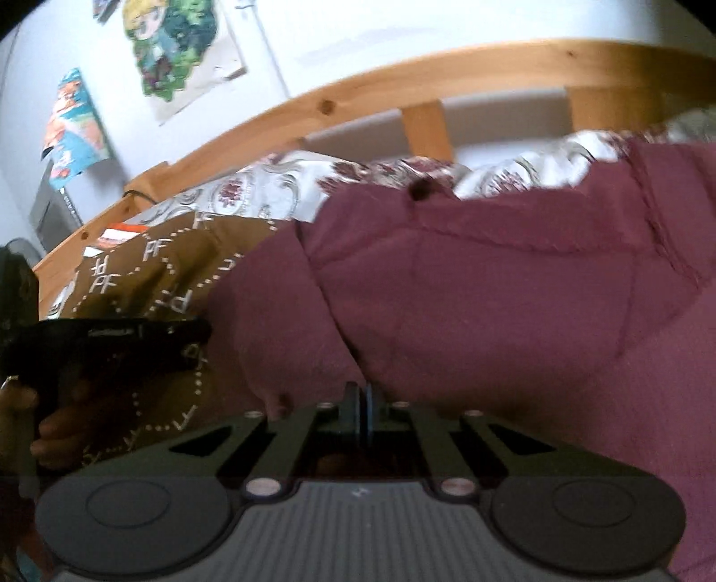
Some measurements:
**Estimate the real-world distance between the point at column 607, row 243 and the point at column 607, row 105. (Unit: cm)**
Roughly 21.3 cm

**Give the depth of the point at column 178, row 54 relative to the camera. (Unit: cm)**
Roughly 38.0 cm

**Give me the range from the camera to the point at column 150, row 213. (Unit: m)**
Roughly 0.387 m

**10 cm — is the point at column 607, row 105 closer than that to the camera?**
Nope

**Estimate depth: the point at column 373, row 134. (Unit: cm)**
Roughly 36.1 cm

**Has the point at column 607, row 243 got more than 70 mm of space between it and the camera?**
Yep

